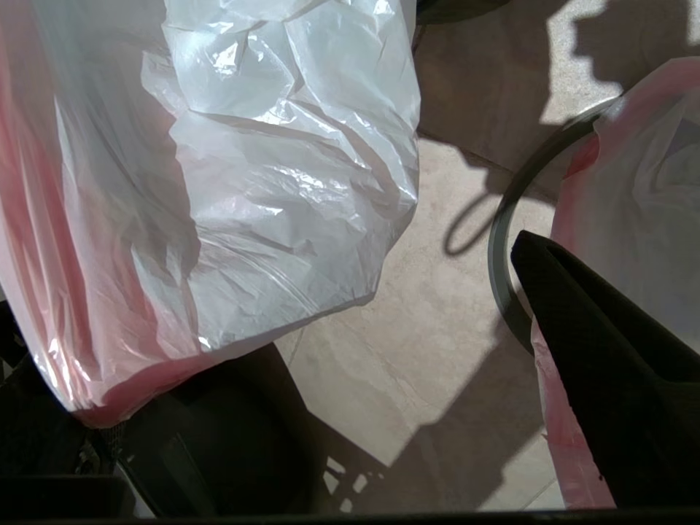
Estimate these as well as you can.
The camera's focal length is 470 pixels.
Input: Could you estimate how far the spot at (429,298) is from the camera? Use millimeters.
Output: Around 481 mm
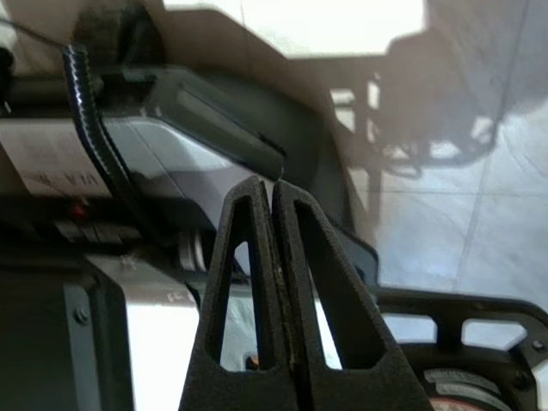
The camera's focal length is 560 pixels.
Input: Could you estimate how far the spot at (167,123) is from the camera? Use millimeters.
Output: Around 454 mm
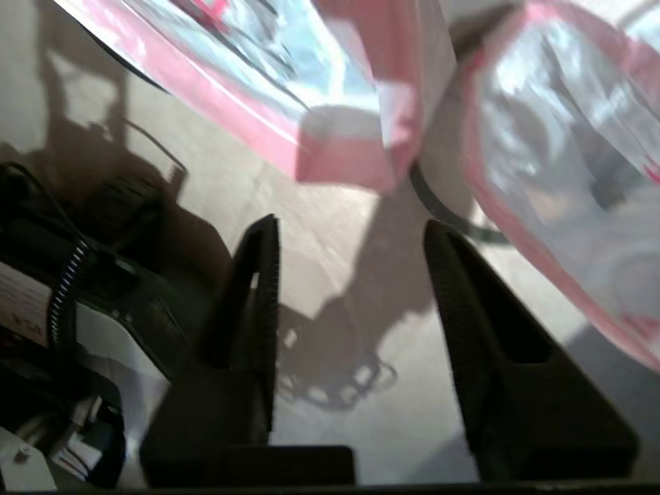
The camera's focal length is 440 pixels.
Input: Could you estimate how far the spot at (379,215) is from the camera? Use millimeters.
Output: Around 585 mm
